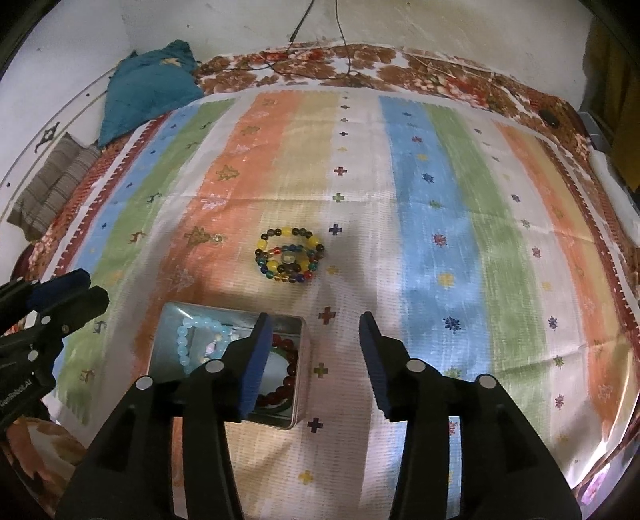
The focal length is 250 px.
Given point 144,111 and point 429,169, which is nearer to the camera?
point 429,169

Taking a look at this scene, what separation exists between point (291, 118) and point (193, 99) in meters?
0.400

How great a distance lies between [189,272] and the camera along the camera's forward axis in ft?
0.930

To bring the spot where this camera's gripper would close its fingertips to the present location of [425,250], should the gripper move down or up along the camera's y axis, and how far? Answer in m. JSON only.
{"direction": "up", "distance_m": 0.051}

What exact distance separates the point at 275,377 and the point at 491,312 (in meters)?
0.257

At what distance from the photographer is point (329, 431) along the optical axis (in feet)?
0.622

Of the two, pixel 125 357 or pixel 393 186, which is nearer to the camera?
pixel 125 357

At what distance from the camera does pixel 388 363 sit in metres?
0.078

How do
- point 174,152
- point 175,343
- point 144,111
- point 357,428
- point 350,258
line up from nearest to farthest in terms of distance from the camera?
point 357,428
point 175,343
point 350,258
point 174,152
point 144,111

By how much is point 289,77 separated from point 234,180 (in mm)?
469

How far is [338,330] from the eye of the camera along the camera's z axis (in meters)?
0.244

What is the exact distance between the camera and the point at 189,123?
50.1cm

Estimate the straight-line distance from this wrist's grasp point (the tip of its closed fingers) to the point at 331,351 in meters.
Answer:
0.117

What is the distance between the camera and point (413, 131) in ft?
1.384

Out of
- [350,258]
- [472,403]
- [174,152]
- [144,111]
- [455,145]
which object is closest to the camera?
[472,403]

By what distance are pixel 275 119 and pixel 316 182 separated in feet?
0.751

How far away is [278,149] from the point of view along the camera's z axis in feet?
1.321

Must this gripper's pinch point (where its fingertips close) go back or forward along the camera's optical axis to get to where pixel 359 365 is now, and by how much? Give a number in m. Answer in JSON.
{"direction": "forward", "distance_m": 0.092}

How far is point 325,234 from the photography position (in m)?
0.308

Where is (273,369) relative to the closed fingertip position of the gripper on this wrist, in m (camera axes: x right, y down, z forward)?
(-0.046, 0.070, 0.094)

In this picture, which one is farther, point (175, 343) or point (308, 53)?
point (308, 53)

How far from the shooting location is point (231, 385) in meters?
0.066

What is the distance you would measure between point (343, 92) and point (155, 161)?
48.5 centimetres

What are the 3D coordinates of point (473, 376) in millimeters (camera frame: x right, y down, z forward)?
(165, 123, 205)

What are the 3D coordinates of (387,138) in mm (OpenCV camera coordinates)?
(126, -230, 406)

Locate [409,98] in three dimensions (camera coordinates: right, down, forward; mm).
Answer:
(234, -425, 510)

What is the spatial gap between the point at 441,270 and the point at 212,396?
27.9cm
